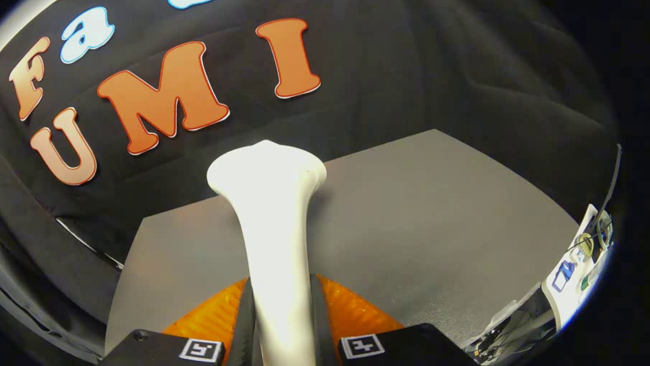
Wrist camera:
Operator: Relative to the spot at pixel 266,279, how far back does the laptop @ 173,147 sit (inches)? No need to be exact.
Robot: Laptop not found.
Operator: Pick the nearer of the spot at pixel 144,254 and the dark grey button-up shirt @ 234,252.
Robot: No dark grey button-up shirt visible.
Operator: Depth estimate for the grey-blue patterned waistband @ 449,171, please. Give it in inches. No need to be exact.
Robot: Not in frame.
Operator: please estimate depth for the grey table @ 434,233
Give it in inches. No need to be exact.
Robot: 7 in.
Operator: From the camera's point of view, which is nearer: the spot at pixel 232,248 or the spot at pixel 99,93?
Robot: The spot at pixel 232,248.
